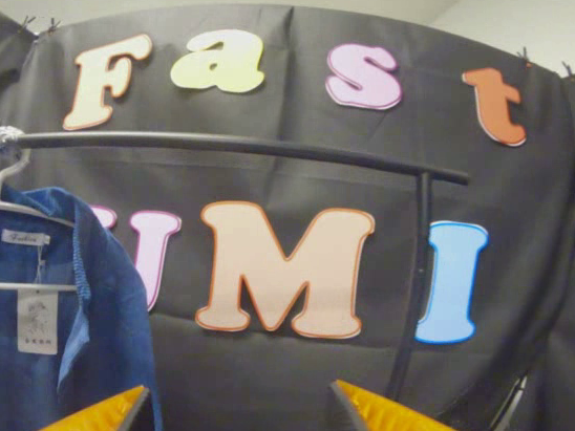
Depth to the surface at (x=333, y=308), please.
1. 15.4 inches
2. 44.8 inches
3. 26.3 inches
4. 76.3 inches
3
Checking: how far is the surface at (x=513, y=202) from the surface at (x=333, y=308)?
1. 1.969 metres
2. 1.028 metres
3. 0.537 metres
3
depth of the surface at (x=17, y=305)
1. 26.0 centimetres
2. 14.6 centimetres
1
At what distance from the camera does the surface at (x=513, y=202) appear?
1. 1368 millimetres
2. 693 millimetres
2
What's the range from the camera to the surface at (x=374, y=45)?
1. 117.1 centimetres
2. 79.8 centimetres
2
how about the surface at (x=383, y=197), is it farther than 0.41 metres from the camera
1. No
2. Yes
2
